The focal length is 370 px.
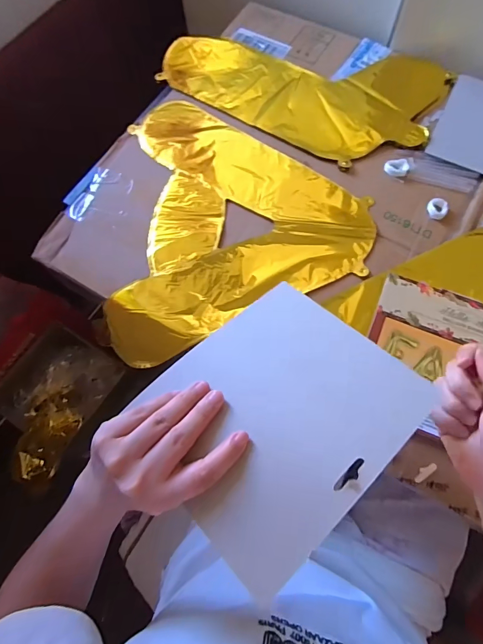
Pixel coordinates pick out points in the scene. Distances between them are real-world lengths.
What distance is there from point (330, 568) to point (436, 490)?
16.7cm

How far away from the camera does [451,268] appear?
1.503ft

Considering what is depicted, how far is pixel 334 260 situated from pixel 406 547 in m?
0.386

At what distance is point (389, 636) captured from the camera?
363mm

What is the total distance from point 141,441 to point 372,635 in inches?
12.40

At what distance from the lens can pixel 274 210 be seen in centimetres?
49.2

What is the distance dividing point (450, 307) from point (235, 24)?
605 mm

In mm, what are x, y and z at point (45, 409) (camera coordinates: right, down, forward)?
(-496, 221, 935)

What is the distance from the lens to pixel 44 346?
978 millimetres

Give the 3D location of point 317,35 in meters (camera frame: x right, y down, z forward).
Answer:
(0.127, -0.480, 0.618)

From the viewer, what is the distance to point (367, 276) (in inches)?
17.94

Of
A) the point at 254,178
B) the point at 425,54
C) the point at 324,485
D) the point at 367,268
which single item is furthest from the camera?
the point at 425,54

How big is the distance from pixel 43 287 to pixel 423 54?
0.948 m

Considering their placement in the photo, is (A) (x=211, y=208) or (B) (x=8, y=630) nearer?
(B) (x=8, y=630)

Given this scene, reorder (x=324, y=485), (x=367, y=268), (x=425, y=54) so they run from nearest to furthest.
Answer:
1. (x=324, y=485)
2. (x=367, y=268)
3. (x=425, y=54)

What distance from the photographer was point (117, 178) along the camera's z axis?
1.750ft

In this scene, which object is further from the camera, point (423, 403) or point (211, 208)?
point (211, 208)

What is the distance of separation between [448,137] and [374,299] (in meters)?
0.285

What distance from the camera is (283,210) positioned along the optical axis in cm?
49.2

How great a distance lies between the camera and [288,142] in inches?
20.79

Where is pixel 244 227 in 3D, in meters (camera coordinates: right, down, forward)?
(0.004, -0.126, 0.488)

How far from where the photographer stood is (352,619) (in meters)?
0.374

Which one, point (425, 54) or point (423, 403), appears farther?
point (425, 54)
